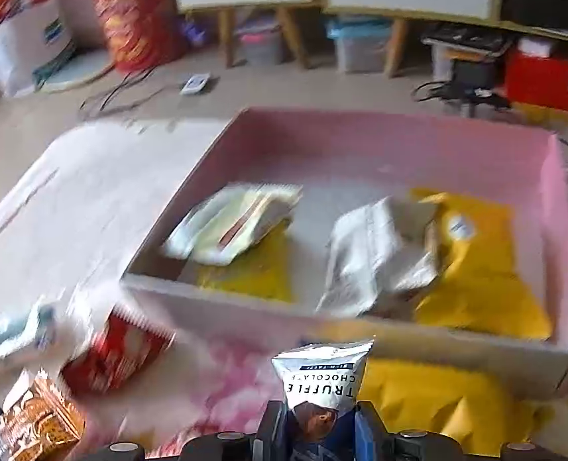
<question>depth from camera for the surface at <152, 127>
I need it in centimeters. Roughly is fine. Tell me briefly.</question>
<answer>The camera is separated from the surface at <152, 127> by 50 centimeters.</answer>
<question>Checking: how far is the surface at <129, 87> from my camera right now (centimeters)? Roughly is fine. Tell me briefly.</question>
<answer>The camera sees the surface at <129, 87> at a depth of 136 centimeters.</answer>
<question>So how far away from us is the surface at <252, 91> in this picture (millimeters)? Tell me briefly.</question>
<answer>From the viewpoint of this photo, the surface at <252, 91> is 1203 millimeters away.</answer>
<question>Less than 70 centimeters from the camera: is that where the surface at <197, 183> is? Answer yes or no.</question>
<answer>yes</answer>
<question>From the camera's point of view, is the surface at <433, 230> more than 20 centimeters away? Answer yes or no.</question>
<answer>yes</answer>
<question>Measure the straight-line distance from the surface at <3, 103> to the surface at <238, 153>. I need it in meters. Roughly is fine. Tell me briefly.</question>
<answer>The straight-line distance between the surface at <3, 103> and the surface at <238, 153> is 1.60 meters.</answer>
